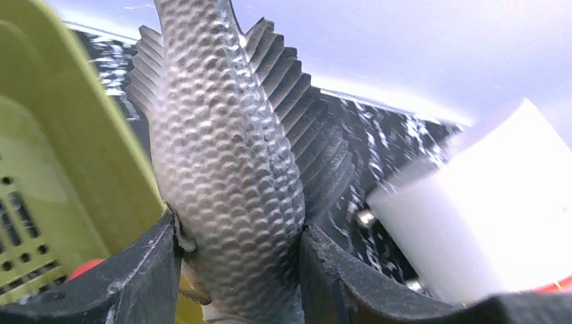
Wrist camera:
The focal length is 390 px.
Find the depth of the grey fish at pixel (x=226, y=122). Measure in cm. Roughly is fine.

roughly 12 centimetres

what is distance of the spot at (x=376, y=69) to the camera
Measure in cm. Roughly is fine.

roughly 71 centimetres

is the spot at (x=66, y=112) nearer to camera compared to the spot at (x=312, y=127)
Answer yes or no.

no

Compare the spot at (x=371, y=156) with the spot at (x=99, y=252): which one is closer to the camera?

the spot at (x=99, y=252)

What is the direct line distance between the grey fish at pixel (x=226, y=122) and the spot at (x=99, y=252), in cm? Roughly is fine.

roughly 31 centimetres

